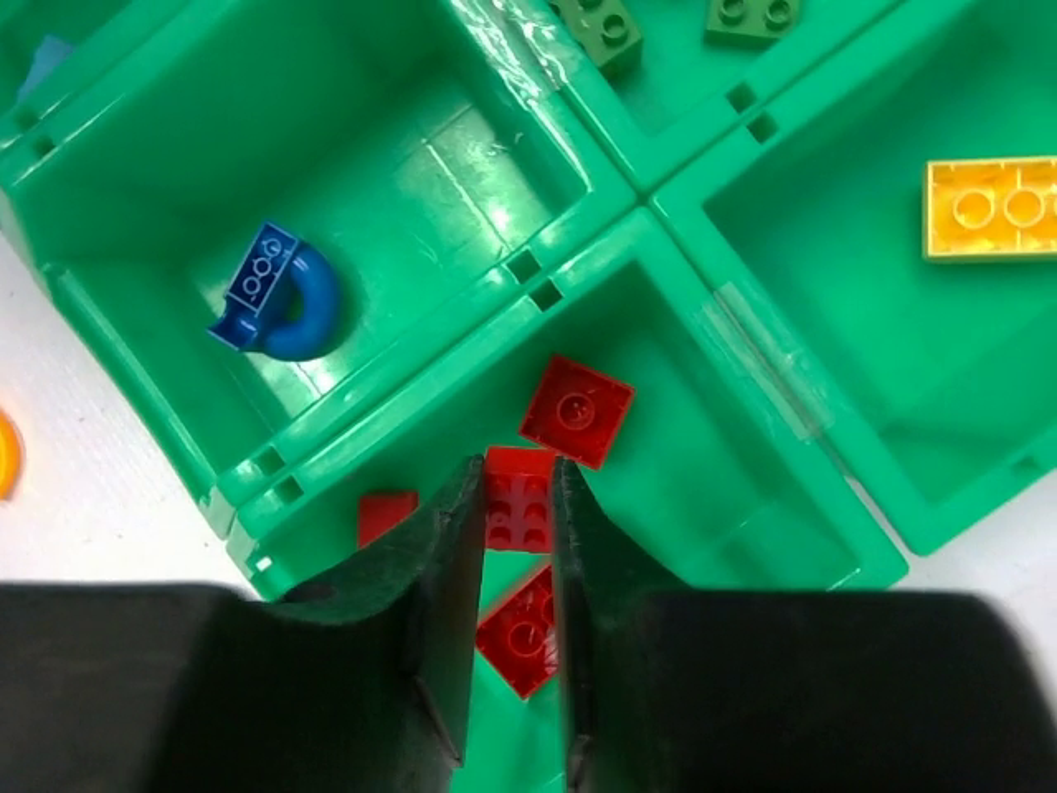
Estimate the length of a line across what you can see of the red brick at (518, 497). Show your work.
Real size ≈ 2.4 cm
Edge pixels: (516, 550), (520, 448)
Size in pixels = √((520 − 516)² + (550 − 448)²) = 102 px
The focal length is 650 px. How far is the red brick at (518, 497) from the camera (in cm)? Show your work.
Distance = focal length × real size / size in pixels = 650 × 2.4 / 102 = 15.3 cm
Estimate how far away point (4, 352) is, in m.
0.27
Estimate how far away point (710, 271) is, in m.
0.17
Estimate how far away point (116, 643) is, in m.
0.03
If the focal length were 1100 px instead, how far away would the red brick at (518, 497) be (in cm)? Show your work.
Distance = focal length × real size / size in pixels = 1100 × 2.4 / 102 = 25.9 cm
